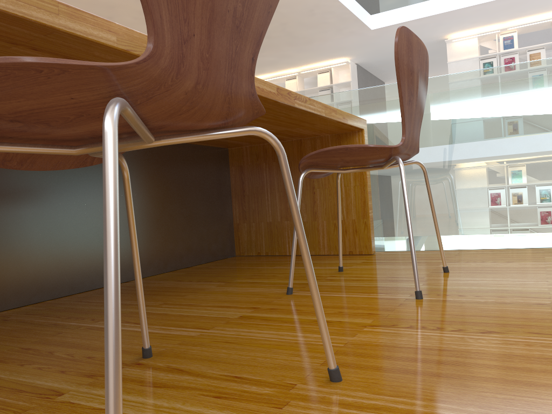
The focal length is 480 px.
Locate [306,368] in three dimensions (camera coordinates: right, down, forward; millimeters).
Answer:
(47, 251, 743)

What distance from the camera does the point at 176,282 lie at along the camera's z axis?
1.71m

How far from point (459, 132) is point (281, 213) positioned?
0.88m

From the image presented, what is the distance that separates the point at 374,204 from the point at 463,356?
59.4 inches

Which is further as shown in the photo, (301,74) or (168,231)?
(301,74)

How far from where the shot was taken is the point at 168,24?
0.46 meters

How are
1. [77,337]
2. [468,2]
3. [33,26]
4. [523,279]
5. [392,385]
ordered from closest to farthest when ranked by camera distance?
[392,385]
[33,26]
[77,337]
[523,279]
[468,2]

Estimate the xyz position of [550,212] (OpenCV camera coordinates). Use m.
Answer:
(1.11, 0.02, 1.94)

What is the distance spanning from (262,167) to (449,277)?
46.5 inches

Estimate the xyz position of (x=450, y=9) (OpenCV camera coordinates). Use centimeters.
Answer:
(242, -273, 662)

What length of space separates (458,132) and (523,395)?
65.1 inches

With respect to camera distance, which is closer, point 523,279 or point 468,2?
point 523,279

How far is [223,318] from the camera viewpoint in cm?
111

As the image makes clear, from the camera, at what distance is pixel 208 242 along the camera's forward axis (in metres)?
2.27

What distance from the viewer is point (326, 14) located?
660cm

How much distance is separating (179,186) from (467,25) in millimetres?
6658

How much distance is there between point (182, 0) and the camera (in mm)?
468

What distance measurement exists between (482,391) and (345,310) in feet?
1.65

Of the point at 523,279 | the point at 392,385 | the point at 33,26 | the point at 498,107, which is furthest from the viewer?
the point at 498,107

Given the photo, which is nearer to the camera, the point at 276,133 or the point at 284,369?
the point at 284,369

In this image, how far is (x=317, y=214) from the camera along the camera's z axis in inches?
88.2

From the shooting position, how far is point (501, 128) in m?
2.00

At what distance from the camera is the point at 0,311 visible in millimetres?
1387
